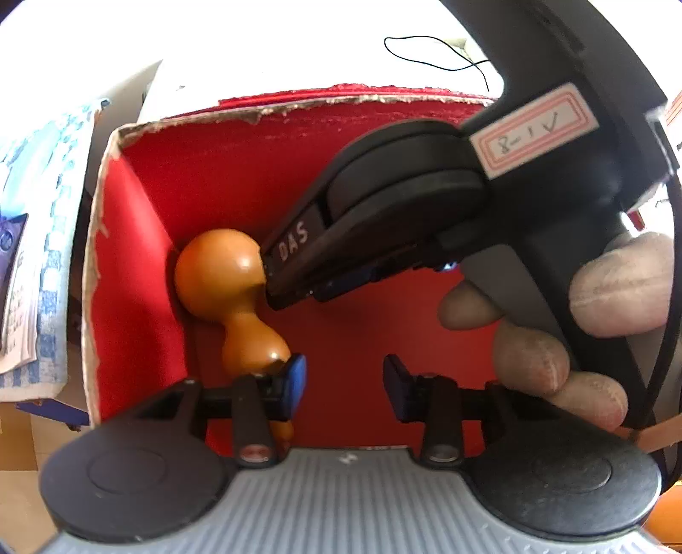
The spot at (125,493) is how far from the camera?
3.8 cm

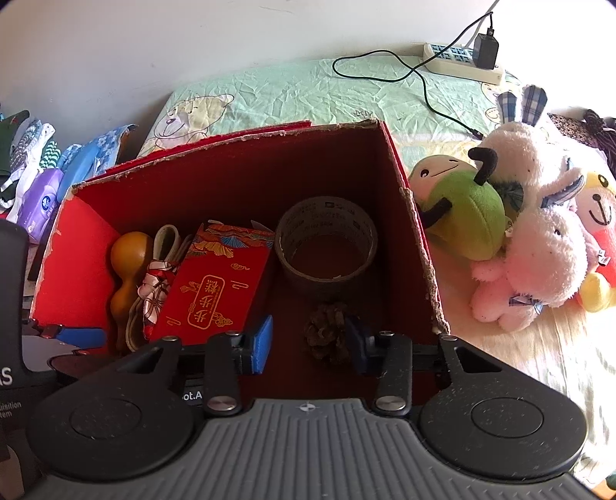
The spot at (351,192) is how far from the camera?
25.2 cm

